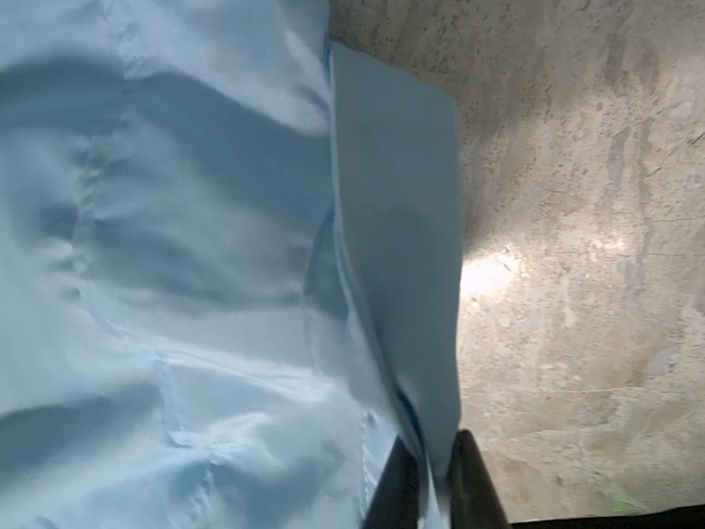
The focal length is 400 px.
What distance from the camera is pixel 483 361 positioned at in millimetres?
196

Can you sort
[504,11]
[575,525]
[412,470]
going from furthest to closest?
1. [575,525]
2. [504,11]
3. [412,470]

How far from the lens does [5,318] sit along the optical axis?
0.615 ft

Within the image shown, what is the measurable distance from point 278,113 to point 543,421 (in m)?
0.188

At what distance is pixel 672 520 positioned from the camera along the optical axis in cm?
20.2

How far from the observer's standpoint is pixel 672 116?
0.121m

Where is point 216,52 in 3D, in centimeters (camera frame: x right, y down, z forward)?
(-4.8, -7.3, 15.2)

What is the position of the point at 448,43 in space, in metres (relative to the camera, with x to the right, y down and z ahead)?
(0.036, -0.077, 0.137)

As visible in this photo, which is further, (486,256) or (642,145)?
(486,256)

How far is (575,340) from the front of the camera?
174 mm

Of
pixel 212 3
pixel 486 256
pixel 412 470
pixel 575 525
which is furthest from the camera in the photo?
pixel 575 525

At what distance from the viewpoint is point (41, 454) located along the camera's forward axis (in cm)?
20.9

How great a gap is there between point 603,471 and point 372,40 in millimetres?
231

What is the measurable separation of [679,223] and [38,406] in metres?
0.273

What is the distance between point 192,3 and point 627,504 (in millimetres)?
303

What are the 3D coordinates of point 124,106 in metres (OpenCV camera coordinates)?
(-0.083, -0.057, 0.165)

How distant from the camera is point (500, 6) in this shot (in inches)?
4.97

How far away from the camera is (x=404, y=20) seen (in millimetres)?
139

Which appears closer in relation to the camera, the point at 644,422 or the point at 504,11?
the point at 504,11

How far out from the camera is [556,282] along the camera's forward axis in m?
0.164

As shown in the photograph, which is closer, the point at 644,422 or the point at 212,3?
the point at 212,3

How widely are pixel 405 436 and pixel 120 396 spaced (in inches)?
5.42

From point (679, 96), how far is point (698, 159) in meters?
0.024
